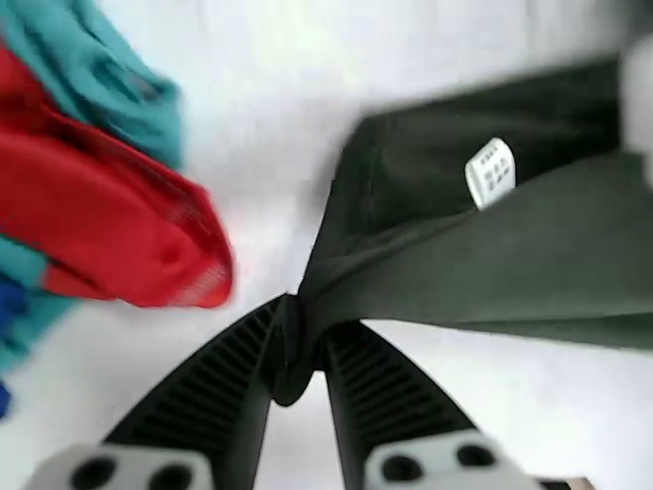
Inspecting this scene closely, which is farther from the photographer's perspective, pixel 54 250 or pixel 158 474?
pixel 54 250

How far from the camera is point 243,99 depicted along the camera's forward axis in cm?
19.9

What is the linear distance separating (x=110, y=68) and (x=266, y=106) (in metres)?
0.062

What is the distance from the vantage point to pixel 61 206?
17.9 centimetres

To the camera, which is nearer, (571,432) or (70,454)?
(70,454)

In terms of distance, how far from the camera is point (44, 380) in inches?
9.37

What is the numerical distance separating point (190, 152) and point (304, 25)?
0.072 m

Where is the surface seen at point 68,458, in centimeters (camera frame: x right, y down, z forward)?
(-3.8, 3.4, 7.2)

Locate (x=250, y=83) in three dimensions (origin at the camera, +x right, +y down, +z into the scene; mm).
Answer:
(-28, -66, 197)

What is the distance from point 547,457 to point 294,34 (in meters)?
0.224

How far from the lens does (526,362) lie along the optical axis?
0.212m

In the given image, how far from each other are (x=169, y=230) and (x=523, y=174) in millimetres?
146

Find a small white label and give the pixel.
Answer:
[493, 175]

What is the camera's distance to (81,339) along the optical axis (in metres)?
0.231

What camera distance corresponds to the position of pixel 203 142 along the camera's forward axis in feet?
0.670

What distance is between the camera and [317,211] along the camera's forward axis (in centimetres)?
20.6

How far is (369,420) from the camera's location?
0.287ft

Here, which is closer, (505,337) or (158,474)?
(158,474)
